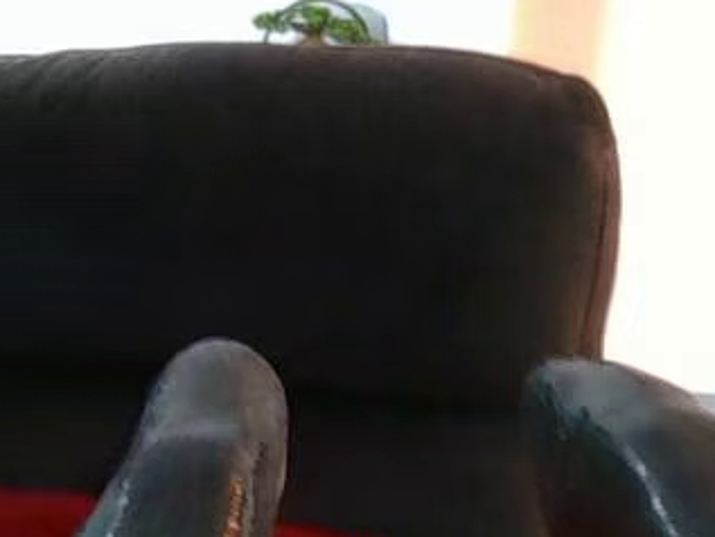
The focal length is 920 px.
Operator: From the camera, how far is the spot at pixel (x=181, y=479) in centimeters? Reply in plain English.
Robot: The camera is 6.5cm from the spot at pixel (x=181, y=479).
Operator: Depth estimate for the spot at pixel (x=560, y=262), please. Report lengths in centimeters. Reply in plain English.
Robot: Depth: 54.8cm.
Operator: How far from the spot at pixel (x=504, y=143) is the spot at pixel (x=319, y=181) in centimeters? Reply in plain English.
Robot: Around 10.9cm.
